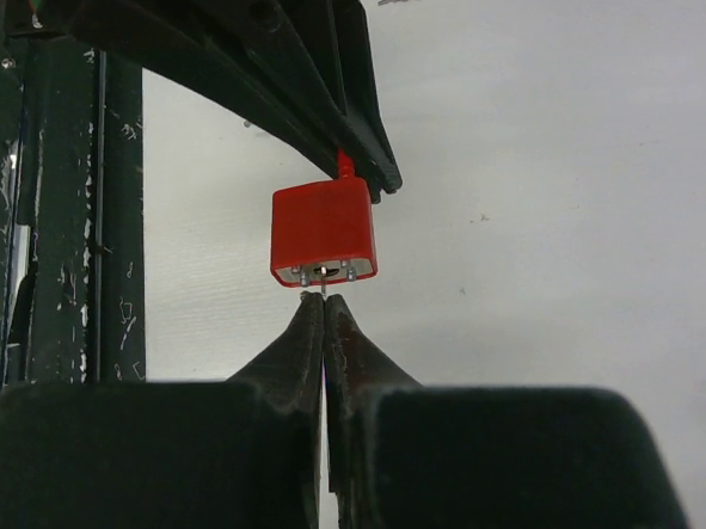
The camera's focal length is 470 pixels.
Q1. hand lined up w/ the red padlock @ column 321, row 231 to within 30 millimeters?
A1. yep

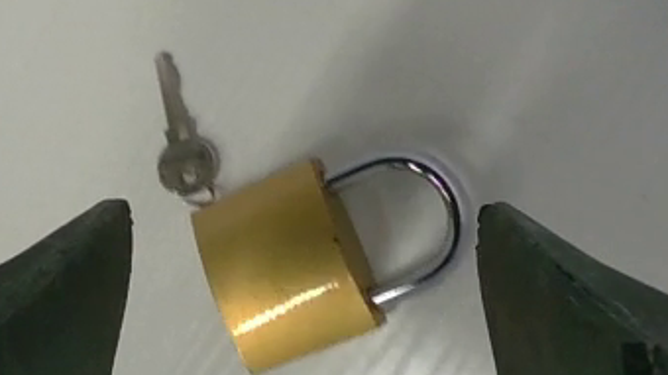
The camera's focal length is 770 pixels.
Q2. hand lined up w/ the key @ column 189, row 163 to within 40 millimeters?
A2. nope

